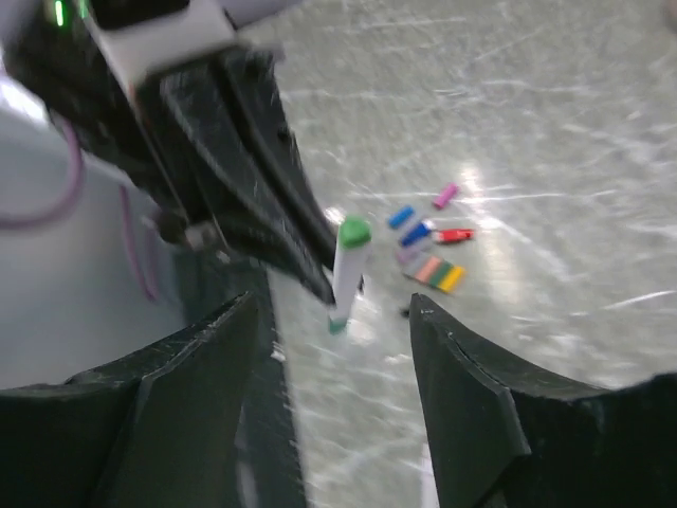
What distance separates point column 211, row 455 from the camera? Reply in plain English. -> Point column 211, row 455 appears at a camera distance of 10.0 centimetres.
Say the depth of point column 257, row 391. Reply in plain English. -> In this image, the depth of point column 257, row 391 is roughly 47.0 centimetres.
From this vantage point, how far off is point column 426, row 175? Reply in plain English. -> The camera is separated from point column 426, row 175 by 47.5 centimetres.
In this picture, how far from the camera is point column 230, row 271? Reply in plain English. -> Along the camera's viewing axis, point column 230, row 271 is 51.4 centimetres out.
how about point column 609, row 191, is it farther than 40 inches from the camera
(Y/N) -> N
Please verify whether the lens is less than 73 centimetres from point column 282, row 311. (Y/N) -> Y
